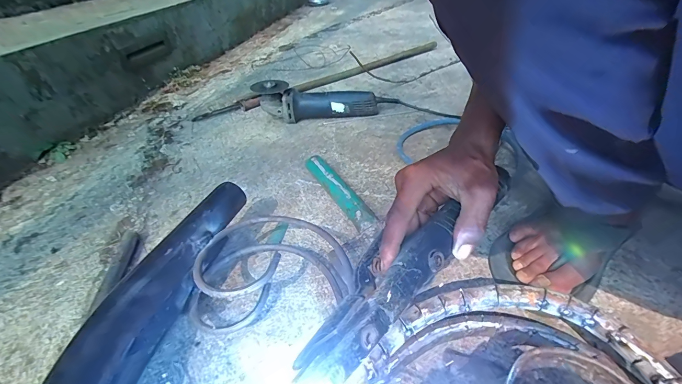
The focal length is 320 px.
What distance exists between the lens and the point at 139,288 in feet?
1.03

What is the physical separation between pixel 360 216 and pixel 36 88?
2.499 ft

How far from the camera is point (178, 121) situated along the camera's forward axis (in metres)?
0.83

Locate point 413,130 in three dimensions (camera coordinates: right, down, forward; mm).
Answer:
(157, -132, 699)

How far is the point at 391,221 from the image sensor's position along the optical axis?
0.879 ft

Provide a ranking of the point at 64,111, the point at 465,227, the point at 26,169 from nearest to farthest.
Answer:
the point at 465,227 → the point at 26,169 → the point at 64,111

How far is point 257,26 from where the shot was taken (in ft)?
5.28

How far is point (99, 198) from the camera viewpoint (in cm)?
60.0

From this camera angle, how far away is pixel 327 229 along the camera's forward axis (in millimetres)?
486

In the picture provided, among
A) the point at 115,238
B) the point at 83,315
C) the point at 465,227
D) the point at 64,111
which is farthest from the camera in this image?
the point at 64,111

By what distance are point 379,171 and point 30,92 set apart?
752 mm

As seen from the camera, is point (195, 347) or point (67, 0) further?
point (67, 0)

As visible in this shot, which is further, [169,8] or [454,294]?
[169,8]

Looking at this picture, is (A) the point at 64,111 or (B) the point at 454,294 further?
(A) the point at 64,111

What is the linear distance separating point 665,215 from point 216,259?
2.032 ft

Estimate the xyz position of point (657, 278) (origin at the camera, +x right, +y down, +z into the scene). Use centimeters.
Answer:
(36.9, 10.1, 37.8)

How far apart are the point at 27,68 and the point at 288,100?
0.53 meters

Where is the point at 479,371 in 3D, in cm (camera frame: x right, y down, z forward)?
(13.4, 17.3, 31.3)

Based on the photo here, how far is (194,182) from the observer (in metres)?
0.61

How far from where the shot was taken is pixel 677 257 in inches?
15.86

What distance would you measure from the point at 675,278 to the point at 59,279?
2.563ft

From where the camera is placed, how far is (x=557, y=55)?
174 millimetres

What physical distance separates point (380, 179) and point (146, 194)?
1.395ft
